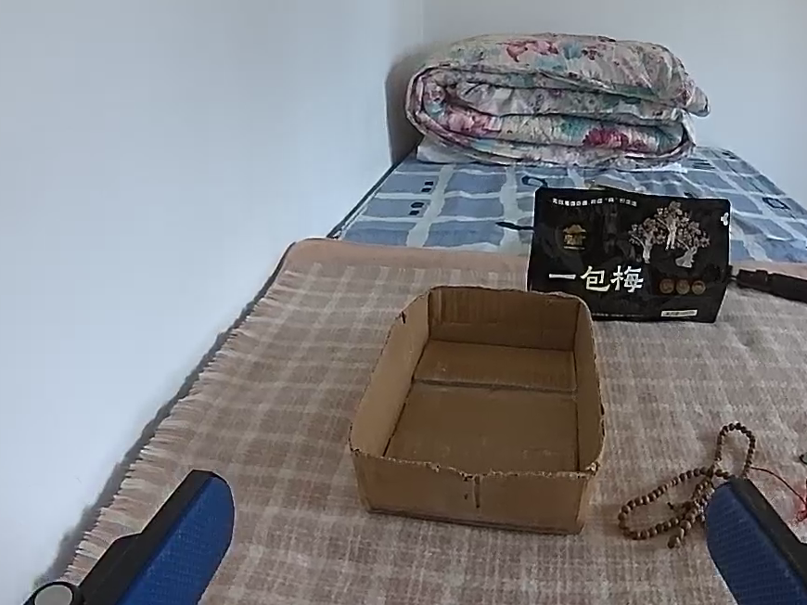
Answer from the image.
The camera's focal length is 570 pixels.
For the black snack bag near <638, 256>, the width is 145 millimeters.
Of the cardboard box near <479, 419> and the black snack bag near <638, 256>, the more distant from the viewpoint is the black snack bag.
